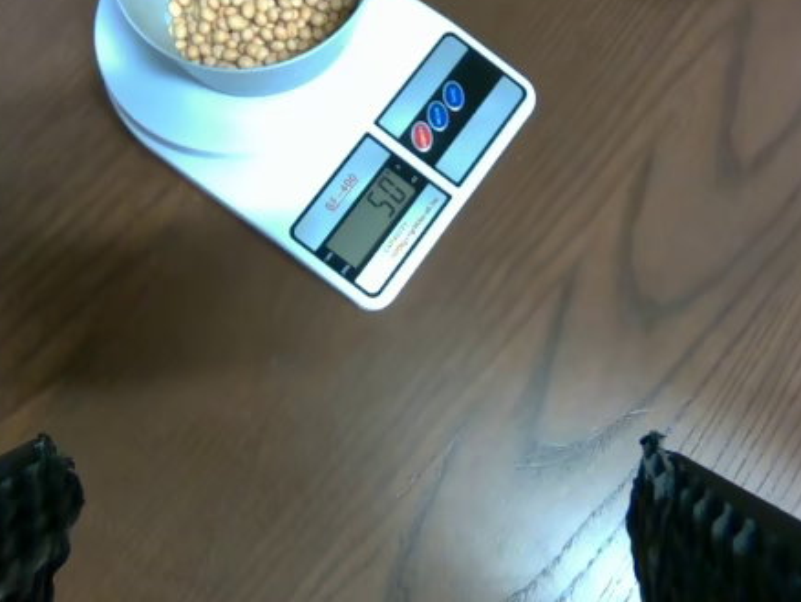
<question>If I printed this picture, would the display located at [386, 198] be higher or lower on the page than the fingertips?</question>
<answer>In the picture, the display located at [386, 198] appears higher than the fingertips.</answer>
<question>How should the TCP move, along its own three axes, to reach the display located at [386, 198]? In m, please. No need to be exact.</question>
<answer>Move the gripper 0.02m right, 0.03m down and 0.22m forward.</answer>
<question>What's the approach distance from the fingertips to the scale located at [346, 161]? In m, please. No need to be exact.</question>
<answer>Approximately 0.23m.</answer>
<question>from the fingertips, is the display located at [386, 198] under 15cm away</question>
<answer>No</answer>
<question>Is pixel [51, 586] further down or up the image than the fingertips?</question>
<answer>In the image, pixel [51, 586] appears further down.</answer>
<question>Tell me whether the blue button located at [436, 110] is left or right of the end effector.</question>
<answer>My answer: right.</answer>
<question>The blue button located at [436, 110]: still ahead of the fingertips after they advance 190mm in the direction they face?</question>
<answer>Yes</answer>
